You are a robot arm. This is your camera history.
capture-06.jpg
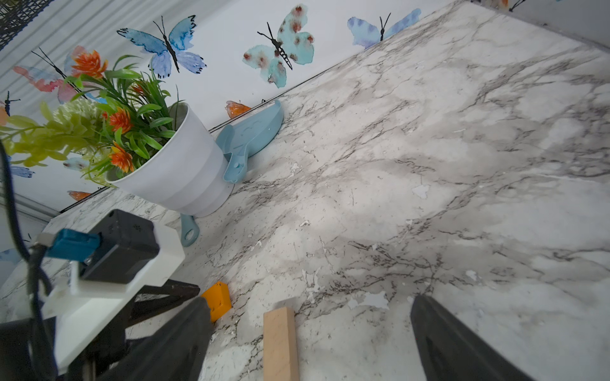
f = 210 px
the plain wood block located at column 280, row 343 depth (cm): 18
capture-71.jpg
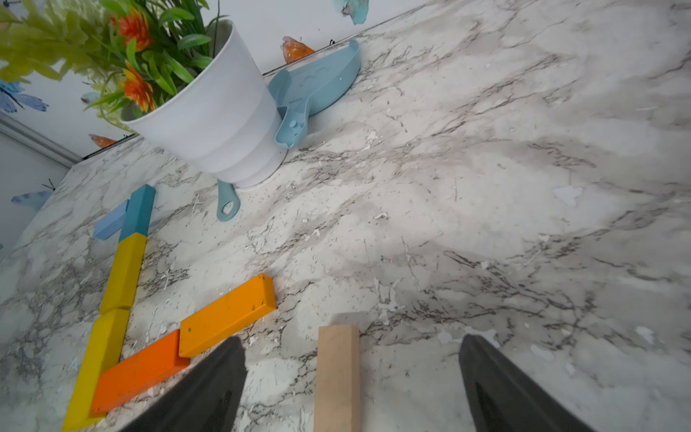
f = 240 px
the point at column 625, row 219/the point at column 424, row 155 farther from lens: point at column 424, row 155
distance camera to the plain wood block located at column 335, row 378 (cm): 15
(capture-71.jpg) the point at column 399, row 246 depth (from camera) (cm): 19
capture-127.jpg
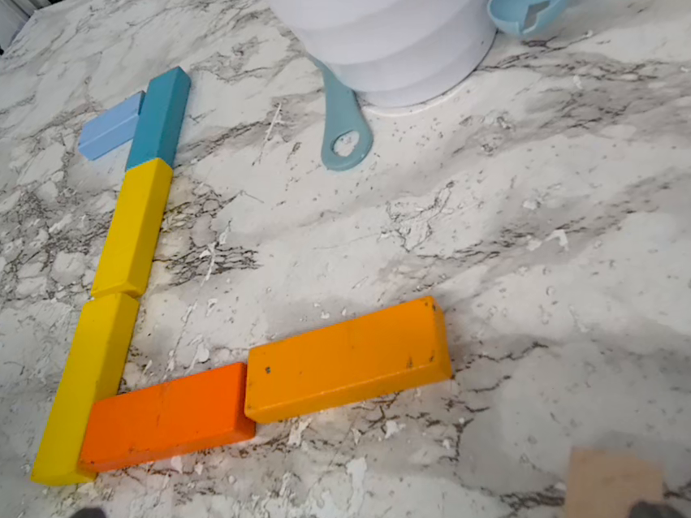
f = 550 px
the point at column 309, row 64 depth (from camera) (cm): 36
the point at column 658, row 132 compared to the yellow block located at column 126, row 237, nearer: point at column 658, row 132
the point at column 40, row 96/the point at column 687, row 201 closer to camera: point at column 687, row 201
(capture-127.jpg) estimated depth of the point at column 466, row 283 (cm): 23
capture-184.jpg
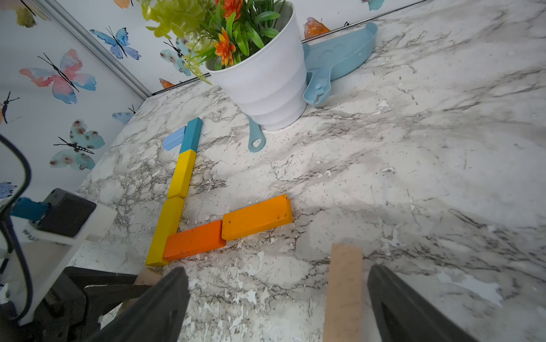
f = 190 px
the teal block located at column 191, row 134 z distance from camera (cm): 39
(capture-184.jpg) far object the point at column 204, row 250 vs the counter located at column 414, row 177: point at column 204, row 250
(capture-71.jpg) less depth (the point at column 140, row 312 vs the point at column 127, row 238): point at column 140, row 312
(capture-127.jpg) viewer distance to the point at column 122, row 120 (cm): 41
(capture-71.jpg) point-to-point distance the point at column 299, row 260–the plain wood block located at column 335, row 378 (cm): 9
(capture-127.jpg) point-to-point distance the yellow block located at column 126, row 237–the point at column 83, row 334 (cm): 6
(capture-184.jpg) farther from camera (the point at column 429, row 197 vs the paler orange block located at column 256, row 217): paler orange block located at column 256, row 217
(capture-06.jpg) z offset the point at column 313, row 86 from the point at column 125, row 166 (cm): 17
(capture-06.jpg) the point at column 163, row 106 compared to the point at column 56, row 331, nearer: point at column 56, row 331
